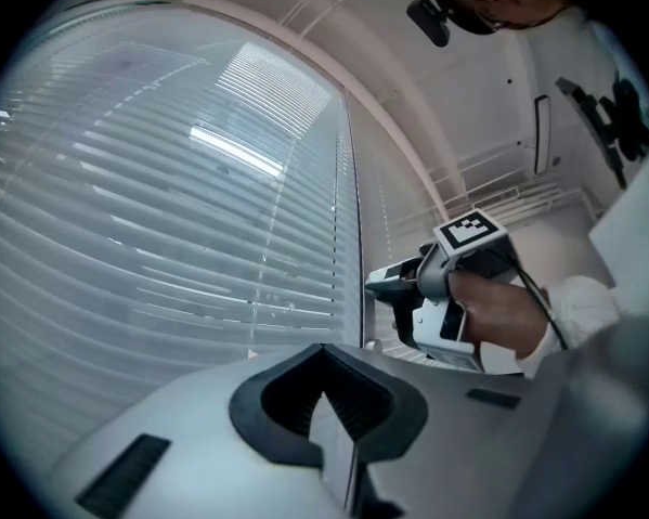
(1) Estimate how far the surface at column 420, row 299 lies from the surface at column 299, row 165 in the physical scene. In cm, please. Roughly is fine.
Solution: 29 cm.
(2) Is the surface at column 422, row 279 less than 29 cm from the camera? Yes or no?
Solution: Yes.
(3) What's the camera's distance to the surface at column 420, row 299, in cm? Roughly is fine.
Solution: 18 cm.
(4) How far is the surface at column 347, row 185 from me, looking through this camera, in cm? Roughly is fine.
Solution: 37 cm.
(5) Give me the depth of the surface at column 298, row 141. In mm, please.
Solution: 292 mm.
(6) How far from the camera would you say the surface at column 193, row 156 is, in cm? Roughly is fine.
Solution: 15 cm.
